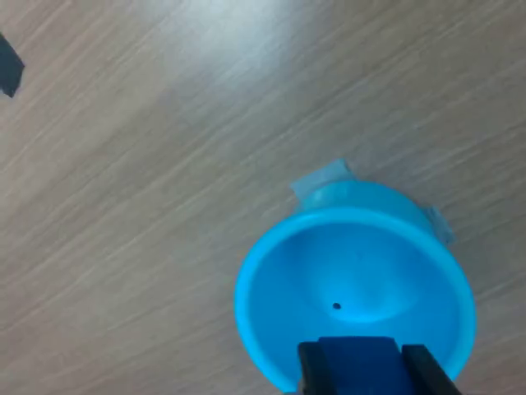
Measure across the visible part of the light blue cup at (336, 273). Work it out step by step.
Actual span ≈ 9.3 cm
Endpoints: (236, 282), (459, 264)
Span in pixels = √((459 - 236)² + (282 - 264)²) = 224 px
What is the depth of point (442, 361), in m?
0.212
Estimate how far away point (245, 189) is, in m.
0.286
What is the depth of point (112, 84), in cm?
28.6
